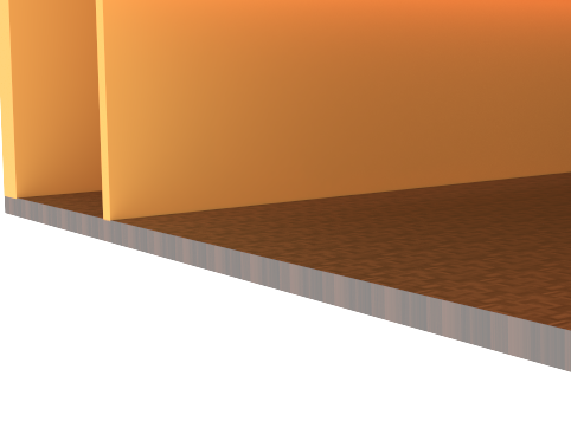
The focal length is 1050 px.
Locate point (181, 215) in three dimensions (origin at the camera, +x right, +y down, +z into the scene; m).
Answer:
(-0.78, 0.01, 7.97)

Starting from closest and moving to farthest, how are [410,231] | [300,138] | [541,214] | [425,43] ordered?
[410,231], [541,214], [300,138], [425,43]

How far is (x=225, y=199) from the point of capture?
834 cm

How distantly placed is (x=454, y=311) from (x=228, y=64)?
13.3 feet

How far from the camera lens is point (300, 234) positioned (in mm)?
6861

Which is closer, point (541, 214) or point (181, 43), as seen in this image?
point (541, 214)

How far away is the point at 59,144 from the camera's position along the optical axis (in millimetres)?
9671

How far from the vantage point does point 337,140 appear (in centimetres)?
888

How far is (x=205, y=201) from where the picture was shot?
27.1ft

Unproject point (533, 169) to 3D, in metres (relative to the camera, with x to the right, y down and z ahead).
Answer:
(2.44, -0.43, 10.22)

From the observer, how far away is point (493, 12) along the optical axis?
974cm

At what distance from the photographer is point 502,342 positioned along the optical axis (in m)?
4.48

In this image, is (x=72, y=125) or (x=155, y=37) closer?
(x=155, y=37)

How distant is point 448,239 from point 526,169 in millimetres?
3960

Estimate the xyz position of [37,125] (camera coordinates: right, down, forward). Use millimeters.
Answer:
(-2224, -797, 9540)

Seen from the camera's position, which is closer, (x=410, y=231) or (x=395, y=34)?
(x=410, y=231)

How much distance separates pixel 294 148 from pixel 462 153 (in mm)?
1877

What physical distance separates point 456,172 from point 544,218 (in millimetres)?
2417

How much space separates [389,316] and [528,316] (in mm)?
886

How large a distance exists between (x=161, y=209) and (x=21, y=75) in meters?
2.30

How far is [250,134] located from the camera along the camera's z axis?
841 cm

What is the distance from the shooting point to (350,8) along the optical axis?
8828mm

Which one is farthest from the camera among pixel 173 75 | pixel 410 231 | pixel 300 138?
pixel 300 138
